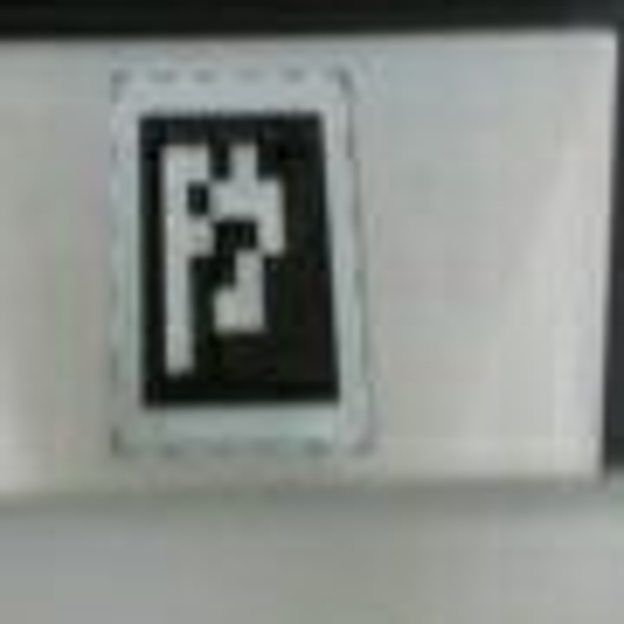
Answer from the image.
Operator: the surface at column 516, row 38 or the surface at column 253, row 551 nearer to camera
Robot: the surface at column 253, row 551
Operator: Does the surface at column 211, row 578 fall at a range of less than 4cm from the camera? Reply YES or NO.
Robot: NO
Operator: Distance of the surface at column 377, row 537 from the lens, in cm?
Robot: 7.2cm
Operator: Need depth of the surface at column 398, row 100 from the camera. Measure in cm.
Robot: 12.0cm
